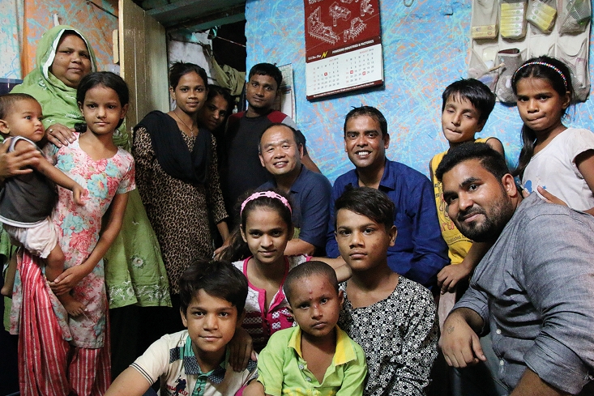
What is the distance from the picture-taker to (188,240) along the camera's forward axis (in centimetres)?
277

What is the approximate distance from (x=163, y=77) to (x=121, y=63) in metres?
0.79

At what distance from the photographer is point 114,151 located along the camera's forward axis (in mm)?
2313

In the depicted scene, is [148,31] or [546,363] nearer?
[546,363]

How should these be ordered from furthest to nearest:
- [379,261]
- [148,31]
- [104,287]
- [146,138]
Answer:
[148,31] → [146,138] → [104,287] → [379,261]

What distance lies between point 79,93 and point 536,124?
6.86 ft

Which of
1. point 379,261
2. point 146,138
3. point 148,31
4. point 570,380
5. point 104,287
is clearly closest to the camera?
point 570,380

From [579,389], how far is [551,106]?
1.33 meters

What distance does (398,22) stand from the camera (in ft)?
10.4

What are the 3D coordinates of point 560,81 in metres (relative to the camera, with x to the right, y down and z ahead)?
(1.18, -0.52, 2.12)

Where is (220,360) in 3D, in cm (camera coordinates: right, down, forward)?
(-30, 64, 189)

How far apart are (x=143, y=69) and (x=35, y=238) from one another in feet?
7.05

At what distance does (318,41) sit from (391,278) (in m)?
2.17

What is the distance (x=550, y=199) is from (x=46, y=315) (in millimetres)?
2122

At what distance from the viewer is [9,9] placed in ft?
12.0

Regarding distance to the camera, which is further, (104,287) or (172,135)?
(172,135)

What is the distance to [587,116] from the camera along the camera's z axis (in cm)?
254

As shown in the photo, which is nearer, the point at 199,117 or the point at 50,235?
the point at 50,235

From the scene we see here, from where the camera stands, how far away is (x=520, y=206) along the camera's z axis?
1.51 m

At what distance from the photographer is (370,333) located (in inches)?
71.4

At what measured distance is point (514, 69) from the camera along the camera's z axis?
2.70m

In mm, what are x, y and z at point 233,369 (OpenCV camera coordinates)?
(-247, 672, 1883)

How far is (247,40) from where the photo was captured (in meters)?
3.89
